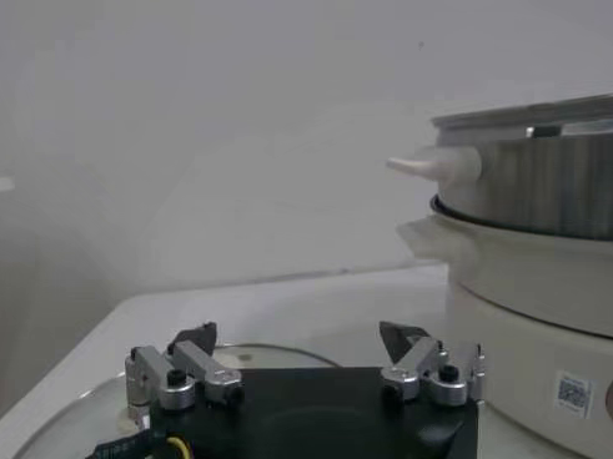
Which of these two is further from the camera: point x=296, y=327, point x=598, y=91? point x=598, y=91
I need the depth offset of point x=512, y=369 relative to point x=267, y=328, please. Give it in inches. -8.0 in
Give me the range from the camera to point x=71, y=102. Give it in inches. 22.8 in
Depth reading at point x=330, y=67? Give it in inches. 23.1 in
